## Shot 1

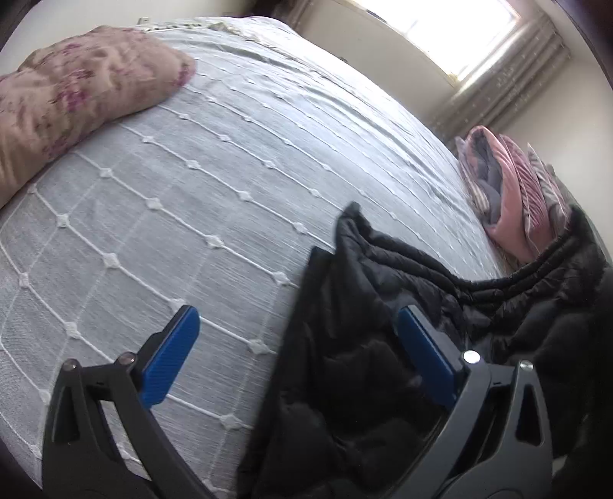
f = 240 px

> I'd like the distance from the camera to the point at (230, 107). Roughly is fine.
It's 32 cm away.
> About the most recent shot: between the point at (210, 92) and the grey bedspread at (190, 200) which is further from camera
The point at (210, 92), by depth.
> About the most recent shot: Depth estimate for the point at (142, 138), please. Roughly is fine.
22 cm or so.
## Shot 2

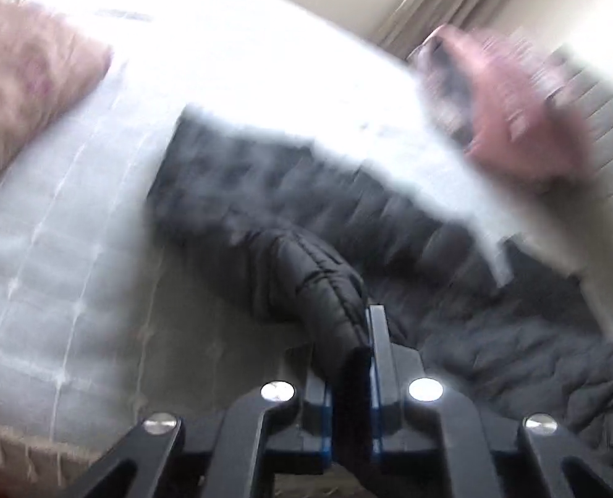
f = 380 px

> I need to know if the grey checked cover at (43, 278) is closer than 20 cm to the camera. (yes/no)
no
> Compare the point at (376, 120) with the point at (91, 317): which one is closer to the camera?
The point at (91, 317) is closest.
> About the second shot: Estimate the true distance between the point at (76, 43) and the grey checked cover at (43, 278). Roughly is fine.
Around 35 cm, point to point.
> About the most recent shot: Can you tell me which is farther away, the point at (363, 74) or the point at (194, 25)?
The point at (363, 74) is deeper.
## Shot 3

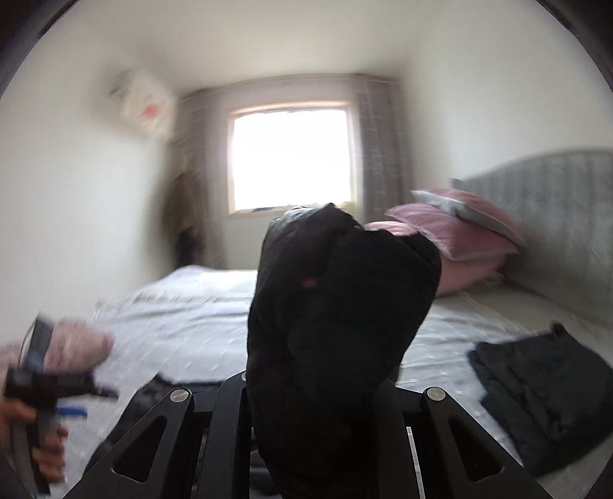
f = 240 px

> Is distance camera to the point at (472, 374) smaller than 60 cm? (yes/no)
yes
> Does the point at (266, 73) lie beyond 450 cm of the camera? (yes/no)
no
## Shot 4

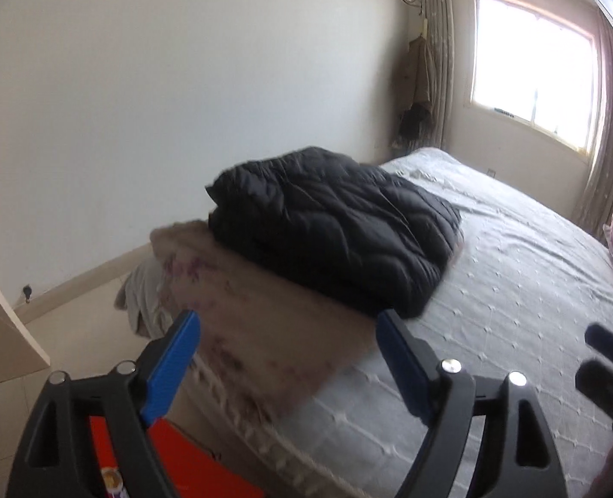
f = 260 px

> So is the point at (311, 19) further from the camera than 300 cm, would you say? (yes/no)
no
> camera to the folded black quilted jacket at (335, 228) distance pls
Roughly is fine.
The folded black quilted jacket at (335, 228) sits about 27 cm away.
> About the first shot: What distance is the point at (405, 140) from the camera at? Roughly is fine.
Its depth is about 70 cm.
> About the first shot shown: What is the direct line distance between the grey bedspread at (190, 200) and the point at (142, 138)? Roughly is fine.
Looks like 11 cm.
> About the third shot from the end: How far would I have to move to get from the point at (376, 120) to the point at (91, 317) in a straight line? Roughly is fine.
approx 90 cm
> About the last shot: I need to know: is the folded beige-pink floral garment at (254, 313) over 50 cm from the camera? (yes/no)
no
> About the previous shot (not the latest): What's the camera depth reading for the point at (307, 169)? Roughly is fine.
It's 266 cm away.
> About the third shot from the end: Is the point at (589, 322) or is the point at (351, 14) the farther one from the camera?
The point at (351, 14), by depth.
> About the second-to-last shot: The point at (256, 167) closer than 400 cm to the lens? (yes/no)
yes
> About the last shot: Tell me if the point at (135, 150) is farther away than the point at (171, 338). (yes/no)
yes
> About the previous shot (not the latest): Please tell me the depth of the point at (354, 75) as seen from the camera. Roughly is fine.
Around 227 cm.
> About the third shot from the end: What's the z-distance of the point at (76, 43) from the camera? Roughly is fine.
Looks like 41 cm.
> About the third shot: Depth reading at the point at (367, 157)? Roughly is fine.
I'd estimate 246 cm.
